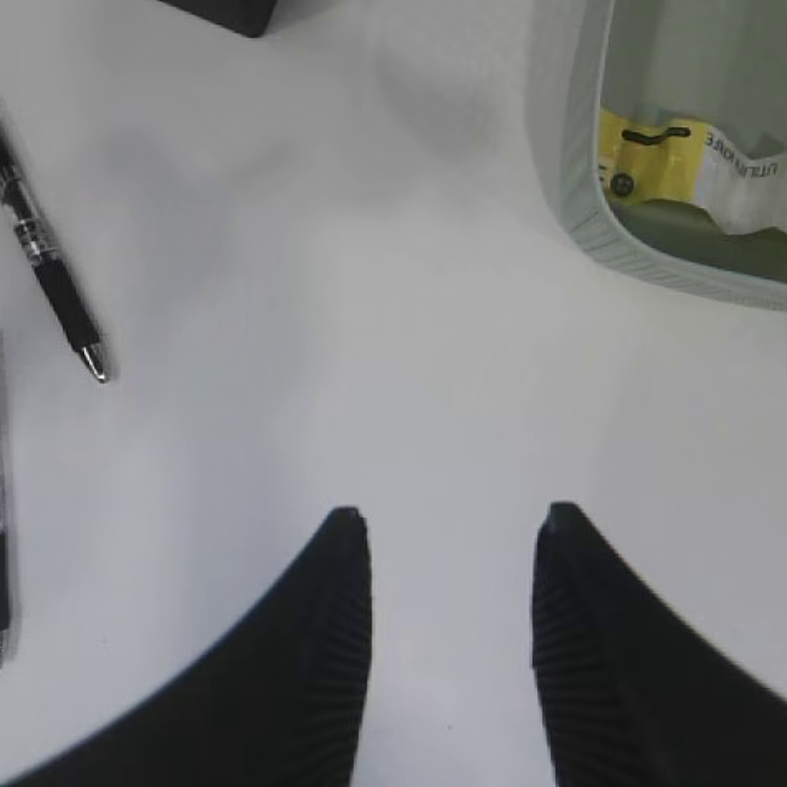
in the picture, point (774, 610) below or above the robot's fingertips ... below
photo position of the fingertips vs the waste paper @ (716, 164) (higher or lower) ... lower
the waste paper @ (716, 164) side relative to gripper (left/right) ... right
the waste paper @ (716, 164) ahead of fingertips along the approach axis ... 259 mm
